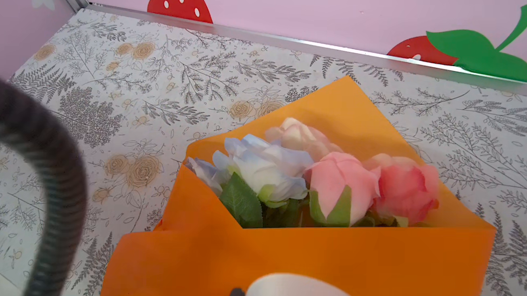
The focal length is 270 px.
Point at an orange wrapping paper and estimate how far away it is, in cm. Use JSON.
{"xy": [412, 272], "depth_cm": 18.4}
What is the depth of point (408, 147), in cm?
28.2
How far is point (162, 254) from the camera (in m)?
0.231
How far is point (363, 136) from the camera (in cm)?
29.7
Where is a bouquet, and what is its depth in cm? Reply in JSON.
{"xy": [288, 182], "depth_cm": 21.8}
